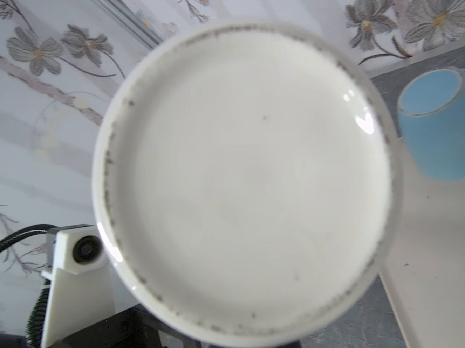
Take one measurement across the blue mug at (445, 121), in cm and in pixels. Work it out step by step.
Physical span ≈ 11.8 cm
Endpoints: (433, 70), (460, 178)
Apparent span = √((460 - 433)² + (178 - 70)²) = 111 px
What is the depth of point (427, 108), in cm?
23.2
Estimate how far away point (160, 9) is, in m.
0.611
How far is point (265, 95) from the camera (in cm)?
6.0
